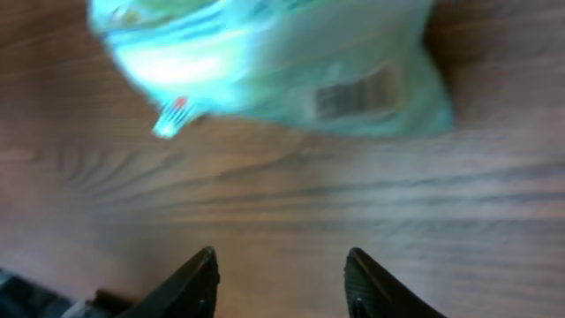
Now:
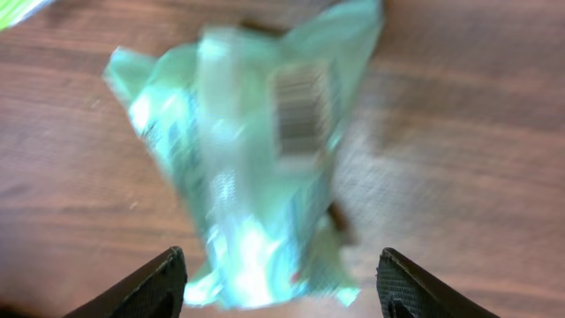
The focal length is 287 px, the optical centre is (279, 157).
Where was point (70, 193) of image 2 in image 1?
[225, 151]
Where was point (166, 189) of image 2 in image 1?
hidden
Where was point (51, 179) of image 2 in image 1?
[207, 137]
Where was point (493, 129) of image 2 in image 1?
out of view
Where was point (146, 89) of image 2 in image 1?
moved
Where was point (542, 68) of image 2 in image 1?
out of view
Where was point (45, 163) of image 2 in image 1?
[203, 117]
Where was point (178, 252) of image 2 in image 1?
on the gripper
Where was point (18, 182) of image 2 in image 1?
[173, 149]
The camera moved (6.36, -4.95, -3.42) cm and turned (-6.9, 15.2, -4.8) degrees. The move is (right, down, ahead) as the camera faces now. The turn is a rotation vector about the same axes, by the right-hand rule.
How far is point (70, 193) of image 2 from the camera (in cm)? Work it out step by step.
Same point in image 1: (225, 151)
Lens distortion: small
Corrected for the turn = (225, 151) rotated by (6.9, -15.2, 4.8) degrees = (141, 105)
Disparity in y = 105 − 193 = -88 px
Pixels from centre = 105 − 157 = -52 px
Depth = (focal length × move down − pixels from centre × move ahead) / disparity = (287 × (-4.95) − (-52) × (-3.42)) / (-88) = (-1420.65 − 177.84) / (-88) = -1598.49 / (-88) = 18.2 cm
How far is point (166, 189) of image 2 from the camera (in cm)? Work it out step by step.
Same point in image 1: hidden, so can't triangulate
Depth by eye ≈ 15.8 cm
